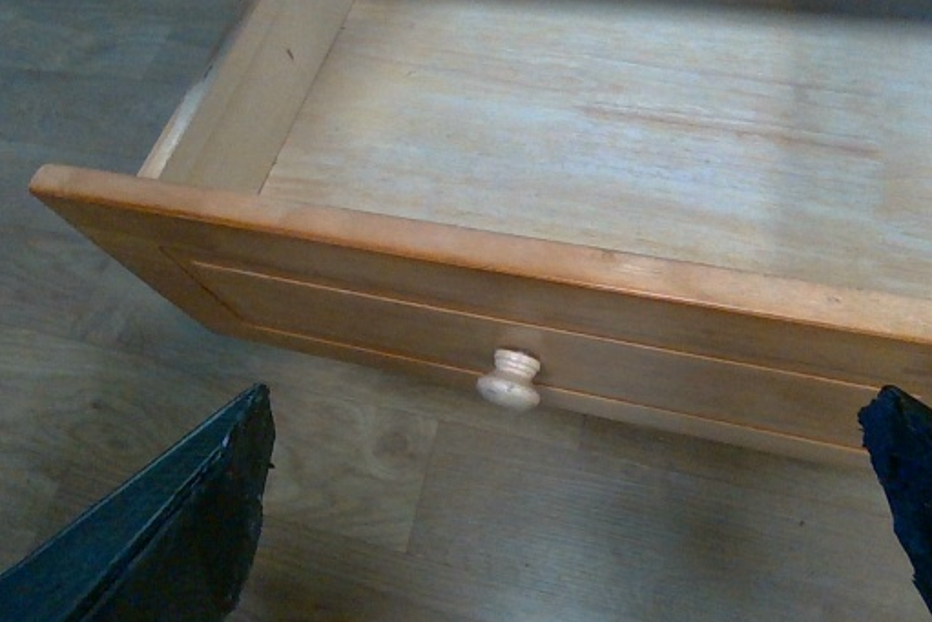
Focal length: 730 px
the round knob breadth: 21 millimeters.
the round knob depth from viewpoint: 275 millimeters.
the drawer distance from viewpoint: 368 millimeters.
